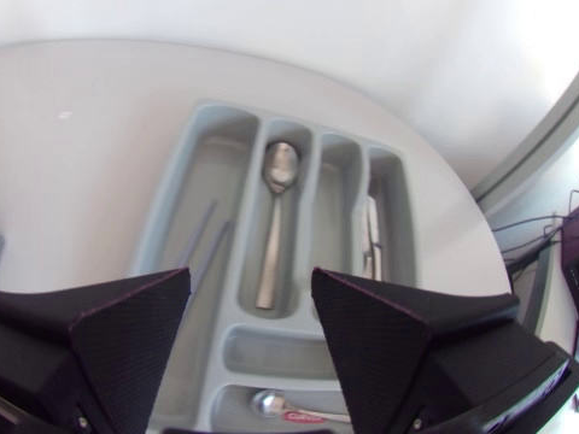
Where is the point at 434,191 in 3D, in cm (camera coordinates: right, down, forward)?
(25.5, -4.1, 43.0)

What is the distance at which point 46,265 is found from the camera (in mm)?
205

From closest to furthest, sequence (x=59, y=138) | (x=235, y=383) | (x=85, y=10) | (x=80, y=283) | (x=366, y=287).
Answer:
(x=366, y=287) < (x=235, y=383) < (x=80, y=283) < (x=59, y=138) < (x=85, y=10)

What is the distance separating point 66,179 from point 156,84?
21.8 centimetres

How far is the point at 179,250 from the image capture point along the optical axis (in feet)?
0.866

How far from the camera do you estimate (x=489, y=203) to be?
1.480 ft

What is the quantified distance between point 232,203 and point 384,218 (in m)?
0.196

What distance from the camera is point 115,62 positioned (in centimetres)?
38.3

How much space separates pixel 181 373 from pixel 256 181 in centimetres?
19.8

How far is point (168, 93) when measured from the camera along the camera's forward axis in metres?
0.372

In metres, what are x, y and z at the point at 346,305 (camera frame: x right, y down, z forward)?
(0.020, 0.029, 0.087)

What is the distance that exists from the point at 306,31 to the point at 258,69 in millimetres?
126

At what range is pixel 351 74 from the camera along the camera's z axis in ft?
1.707

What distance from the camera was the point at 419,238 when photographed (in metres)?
0.293

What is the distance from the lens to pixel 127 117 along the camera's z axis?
328 millimetres

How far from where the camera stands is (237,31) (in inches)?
17.72

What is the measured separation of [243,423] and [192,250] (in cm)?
18.3

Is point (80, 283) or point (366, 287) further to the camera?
point (80, 283)

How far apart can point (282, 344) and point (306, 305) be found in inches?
1.89

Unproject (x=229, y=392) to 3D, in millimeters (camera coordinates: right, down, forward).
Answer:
(-49, 163, 211)

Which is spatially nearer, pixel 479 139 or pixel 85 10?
pixel 85 10

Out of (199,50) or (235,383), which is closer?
(235,383)

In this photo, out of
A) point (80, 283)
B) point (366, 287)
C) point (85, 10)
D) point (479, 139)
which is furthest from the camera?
point (479, 139)
